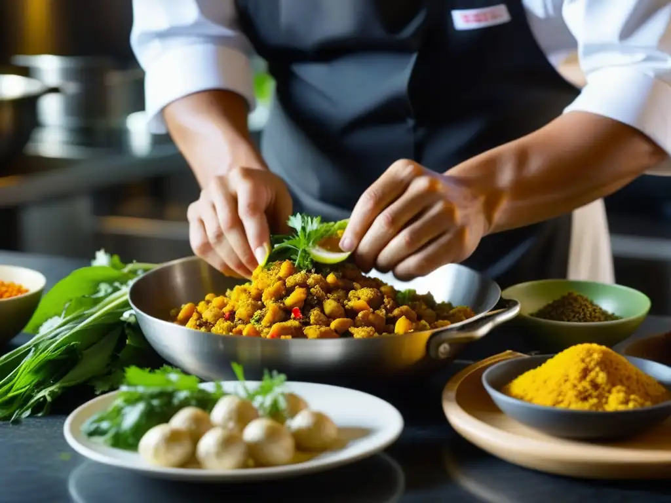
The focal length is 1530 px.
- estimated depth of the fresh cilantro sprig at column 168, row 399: 104.6cm
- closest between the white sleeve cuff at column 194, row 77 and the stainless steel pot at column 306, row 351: The stainless steel pot
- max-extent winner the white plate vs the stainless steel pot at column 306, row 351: The stainless steel pot
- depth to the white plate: 110.3cm
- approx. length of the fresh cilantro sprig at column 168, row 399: 14.3cm
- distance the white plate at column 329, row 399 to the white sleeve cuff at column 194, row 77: 57.2cm
